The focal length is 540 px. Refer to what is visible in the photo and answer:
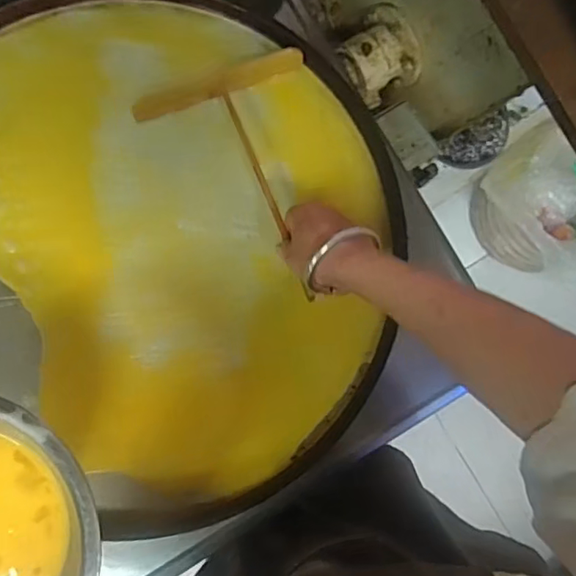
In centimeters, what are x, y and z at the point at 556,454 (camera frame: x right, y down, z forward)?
(14.4, 9.0, 29.4)

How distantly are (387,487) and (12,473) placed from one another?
0.526m

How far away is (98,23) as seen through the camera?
1.814 ft

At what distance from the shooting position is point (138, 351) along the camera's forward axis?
0.534m

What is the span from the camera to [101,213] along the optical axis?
0.539 meters

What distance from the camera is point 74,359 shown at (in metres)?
0.520

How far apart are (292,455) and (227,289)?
177 millimetres

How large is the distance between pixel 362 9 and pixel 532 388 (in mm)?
635

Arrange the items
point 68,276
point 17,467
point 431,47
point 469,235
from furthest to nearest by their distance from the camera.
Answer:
point 469,235, point 431,47, point 68,276, point 17,467

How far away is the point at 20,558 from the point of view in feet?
1.139

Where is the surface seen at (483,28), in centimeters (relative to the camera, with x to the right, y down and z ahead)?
(24.5, -32.5, 69.4)

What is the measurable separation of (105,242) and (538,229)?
91.8cm

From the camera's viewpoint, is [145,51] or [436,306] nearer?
[436,306]

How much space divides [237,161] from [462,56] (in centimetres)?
37.9

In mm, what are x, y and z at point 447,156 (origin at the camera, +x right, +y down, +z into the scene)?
(284, -235, 983)

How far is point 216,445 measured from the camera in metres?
0.531

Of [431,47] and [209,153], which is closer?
[209,153]

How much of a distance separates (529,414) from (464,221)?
1.133m

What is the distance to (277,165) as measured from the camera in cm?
55.2

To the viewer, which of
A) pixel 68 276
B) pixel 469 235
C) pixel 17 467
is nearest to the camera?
pixel 17 467

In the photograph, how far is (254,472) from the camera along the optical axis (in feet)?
1.726

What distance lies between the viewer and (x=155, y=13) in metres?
0.556
